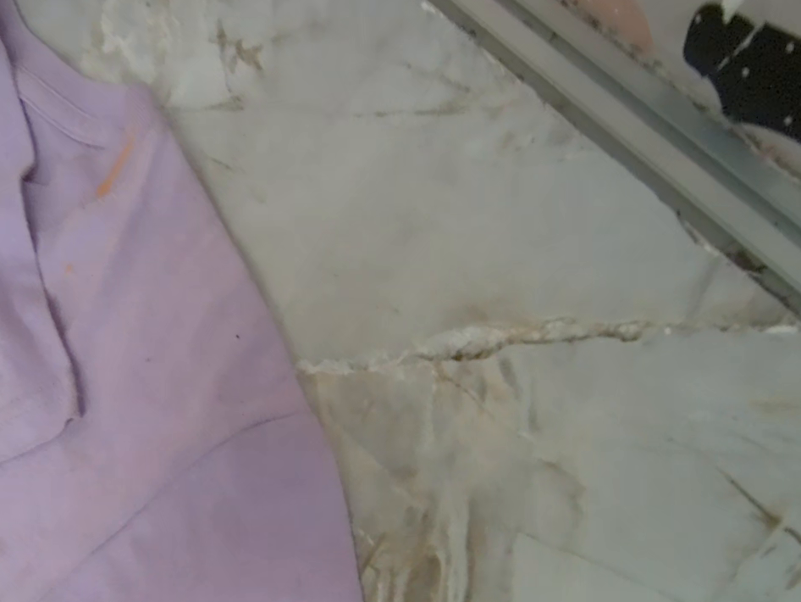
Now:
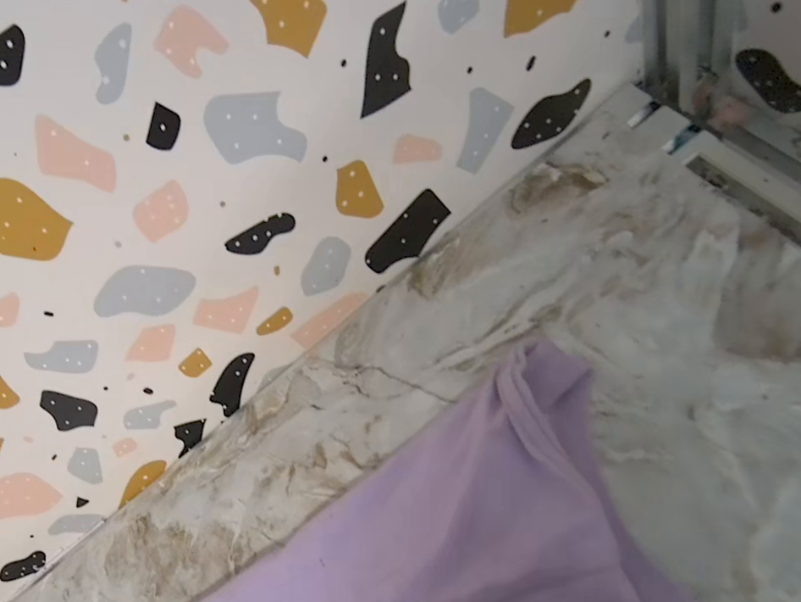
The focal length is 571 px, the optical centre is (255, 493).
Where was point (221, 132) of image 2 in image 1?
out of view
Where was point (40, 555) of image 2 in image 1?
out of view
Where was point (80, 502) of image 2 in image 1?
out of view
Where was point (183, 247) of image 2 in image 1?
out of view
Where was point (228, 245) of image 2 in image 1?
out of view
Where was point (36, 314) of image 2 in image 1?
out of view
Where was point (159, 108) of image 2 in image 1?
out of view
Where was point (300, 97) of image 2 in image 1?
out of view
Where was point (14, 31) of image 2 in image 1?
out of view
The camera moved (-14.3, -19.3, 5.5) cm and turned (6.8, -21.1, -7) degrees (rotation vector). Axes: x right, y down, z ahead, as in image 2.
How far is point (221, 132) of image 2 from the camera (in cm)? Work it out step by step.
Match in image 1: out of view, so can't triangulate
Depth by eye ≈ 29.4 cm
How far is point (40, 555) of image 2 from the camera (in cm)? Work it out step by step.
Match in image 1: out of view, so can't triangulate
Depth by eye ≈ 50.3 cm
